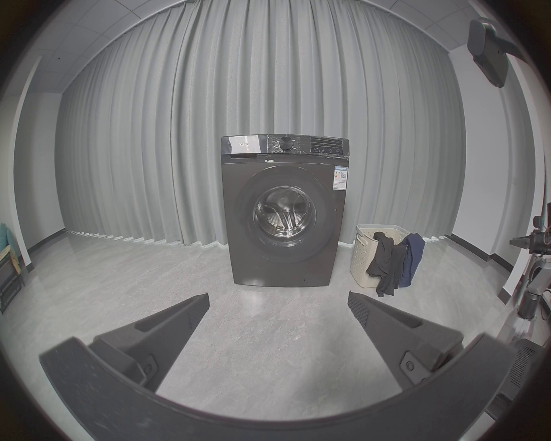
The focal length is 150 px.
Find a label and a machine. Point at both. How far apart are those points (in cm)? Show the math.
Label: at (341, 172), depth ≈ 63.3 cm
Machine: at (284, 184), depth ≈ 64.4 cm
Offset across the image ≈ 27.2 cm
Depth offset = 64.4 - 63.3 = 1.1 cm
Total distance = sqrt(offset across the image^2 + depth offset^2) = sqrt(27.2^2 + 1.1^2) = 27.2 cm
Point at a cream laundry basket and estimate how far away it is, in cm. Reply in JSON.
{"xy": [366, 245], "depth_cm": 77.9}
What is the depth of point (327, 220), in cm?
67.2
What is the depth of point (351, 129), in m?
1.067
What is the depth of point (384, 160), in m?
1.145
